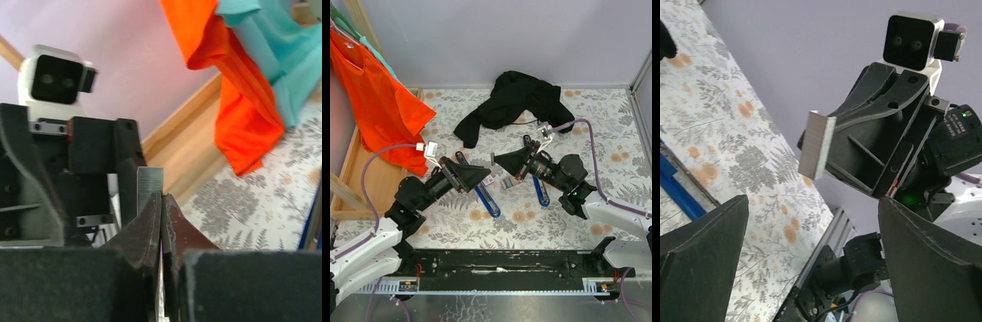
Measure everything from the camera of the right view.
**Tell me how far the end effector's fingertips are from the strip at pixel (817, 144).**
The fingertips are 3 cm from the strip at pixel (817, 144).

